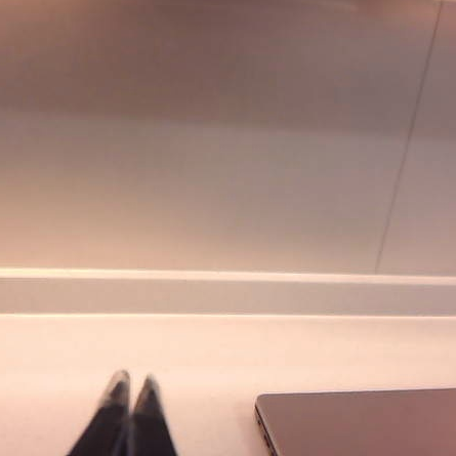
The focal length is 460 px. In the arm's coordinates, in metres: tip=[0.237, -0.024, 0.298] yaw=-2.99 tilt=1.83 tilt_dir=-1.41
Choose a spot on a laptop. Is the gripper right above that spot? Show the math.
Laptop: at (417, 422)
Where the gripper would land: below the image
Offset right in the image ≈ 0.224 m
Offset up in the image ≈ 0.256 m
Image right, in the arm's axes = (cos(yaw), sin(yaw)) = (cos(-2.99), sin(-2.99)) = (-0.989, -0.151)
Image up, in the arm's axes = (-sin(yaw), cos(yaw)) = (0.151, -0.989)
Move = offset right × image right + offset up × image up = 0.224 × (-0.989, -0.151) + 0.256 × (0.151, -0.989) = (-0.183, -0.287) m
Target = tip + move = (0.237, -0.024) + (-0.183, -0.287) = (0.054, -0.311) m
Distance to move = √((-0.183)² + (-0.287)²) = 0.340 m
Lined up (within 0.02 m)? 0.340 ≥ 0.02, so no
